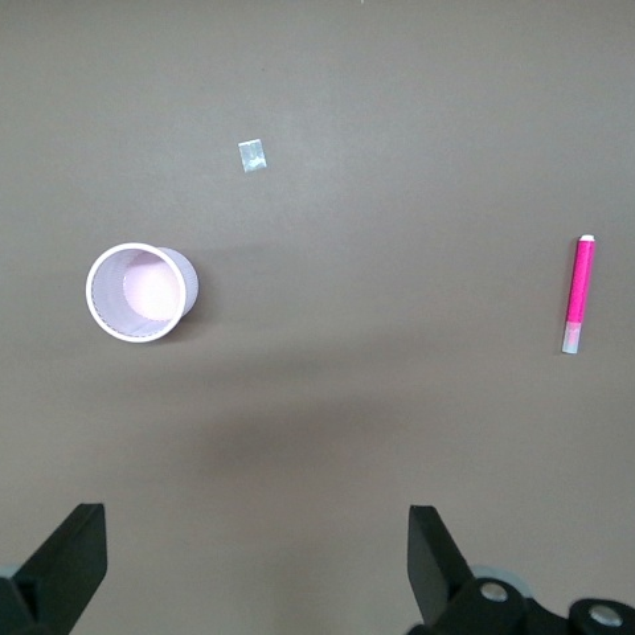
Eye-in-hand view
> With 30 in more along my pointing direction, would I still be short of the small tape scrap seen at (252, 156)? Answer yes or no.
no
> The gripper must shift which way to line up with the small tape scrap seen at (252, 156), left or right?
left
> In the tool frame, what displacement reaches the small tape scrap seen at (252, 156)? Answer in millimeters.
left: 32 mm / up: 203 mm / forward: 393 mm
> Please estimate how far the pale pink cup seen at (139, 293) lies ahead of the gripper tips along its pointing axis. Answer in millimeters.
396 mm
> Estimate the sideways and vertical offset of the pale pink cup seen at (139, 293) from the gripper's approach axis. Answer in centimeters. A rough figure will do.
left: 15 cm / up: 6 cm
